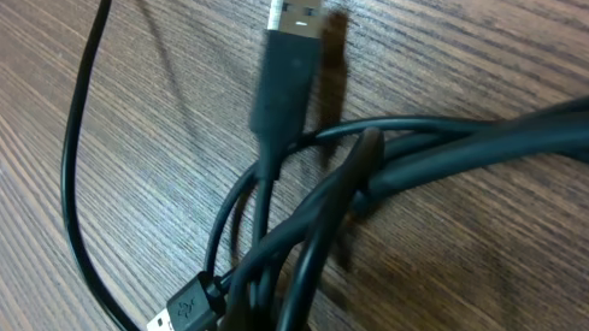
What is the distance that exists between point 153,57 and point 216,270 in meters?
0.080

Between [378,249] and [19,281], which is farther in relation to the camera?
[19,281]

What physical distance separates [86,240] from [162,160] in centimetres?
6.1

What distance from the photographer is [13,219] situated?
19.6 centimetres

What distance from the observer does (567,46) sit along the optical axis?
84 millimetres

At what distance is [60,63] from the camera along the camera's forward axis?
0.168 m

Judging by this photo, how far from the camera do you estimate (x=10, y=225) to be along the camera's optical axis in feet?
0.651

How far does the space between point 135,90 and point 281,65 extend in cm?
7.5

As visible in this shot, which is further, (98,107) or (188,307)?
(98,107)

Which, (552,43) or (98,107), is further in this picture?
(98,107)

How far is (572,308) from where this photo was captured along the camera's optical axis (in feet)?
0.282

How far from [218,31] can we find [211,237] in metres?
0.067

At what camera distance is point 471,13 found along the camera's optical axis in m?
0.092

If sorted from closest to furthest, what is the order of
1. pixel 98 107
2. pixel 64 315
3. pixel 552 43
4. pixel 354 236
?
1. pixel 552 43
2. pixel 354 236
3. pixel 98 107
4. pixel 64 315

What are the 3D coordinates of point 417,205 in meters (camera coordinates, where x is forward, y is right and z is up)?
(0.100, 0.030, -0.010)

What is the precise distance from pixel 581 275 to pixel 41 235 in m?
0.210

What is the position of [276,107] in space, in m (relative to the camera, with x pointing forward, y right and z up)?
(0.099, -0.005, 0.015)

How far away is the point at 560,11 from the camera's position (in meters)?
0.085

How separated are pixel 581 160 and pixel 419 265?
4.1 cm

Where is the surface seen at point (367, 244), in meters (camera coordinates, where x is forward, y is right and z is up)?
(0.106, 0.019, -0.021)

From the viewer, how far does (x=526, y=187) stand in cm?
8.9

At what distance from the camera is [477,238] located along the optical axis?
0.094m

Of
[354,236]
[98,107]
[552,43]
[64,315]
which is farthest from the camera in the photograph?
[64,315]
